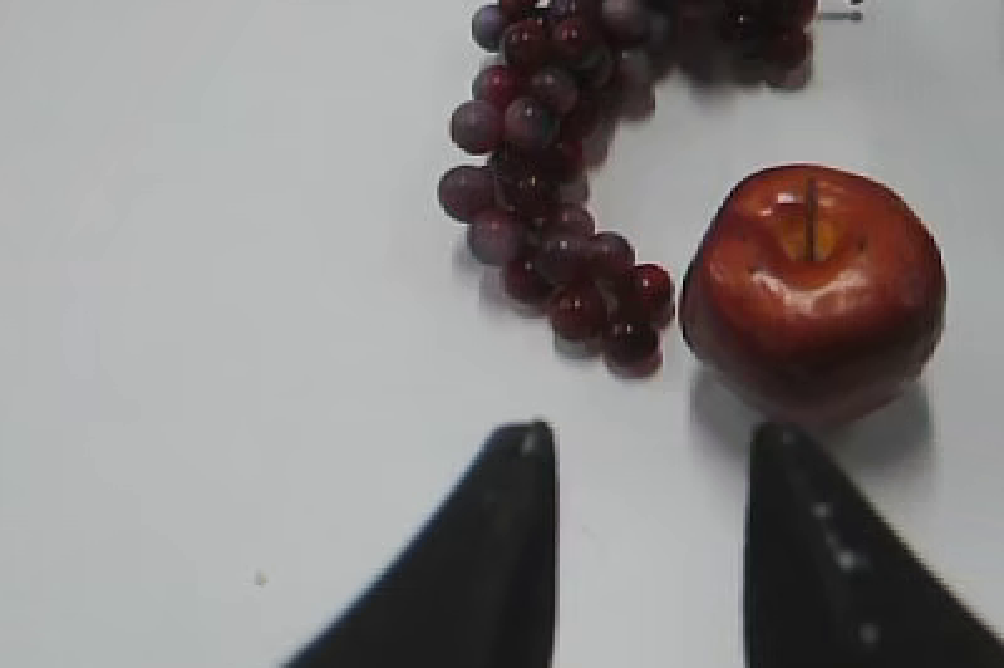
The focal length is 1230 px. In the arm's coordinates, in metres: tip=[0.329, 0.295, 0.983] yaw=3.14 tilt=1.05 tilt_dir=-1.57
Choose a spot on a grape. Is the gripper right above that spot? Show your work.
Grape: at (463, 184)
Spot straight below the gripper: below the image
Error right in the image ≈ -0.057 m
Error up in the image ≈ 0.202 m
Image right, in the arm's axes = (cos(yaw), sin(yaw)) = (cos(3.14), sin(3.14)) = (-1.000, 0.002)
Image up, in the arm's axes = (-sin(yaw), cos(yaw)) = (-0.002, -1.000)
Move = error right × image right + error up × image up = -0.057 × (-1.000, 0.002) + 0.202 × (-0.002, -1.000) = (0.057, -0.202) m
Goal = tip + move = (0.329, 0.295) + (0.057, -0.202) = (0.386, 0.093) m
Length of the move = √(0.057² + (-0.202)²) = 0.210 m
Lined up (within 0.02 m)? 0.210 ≥ 0.02, so no
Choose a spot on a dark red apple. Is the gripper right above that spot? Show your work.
Dark red apple: at (814, 282)
Spot straight below the gripper: below the image
Error right in the image ≈ 0.047 m
Error up in the image ≈ 0.135 m
Image right, in the arm's axes = (cos(yaw), sin(yaw)) = (cos(3.14), sin(3.14)) = (-1.000, 0.002)
Image up, in the arm's axes = (-sin(yaw), cos(yaw)) = (-0.002, -1.000)
Move = error right × image right + error up × image up = 0.047 × (-1.000, 0.002) + 0.135 × (-0.002, -1.000) = (-0.047, -0.135) m
Goal = tip + move = (0.329, 0.295) + (-0.047, -0.135) = (0.282, 0.160) m
Length of the move = √((-0.047)² + (-0.135)²) = 0.143 m
Lined up (within 0.02 m)? 0.143 ≥ 0.02, so no
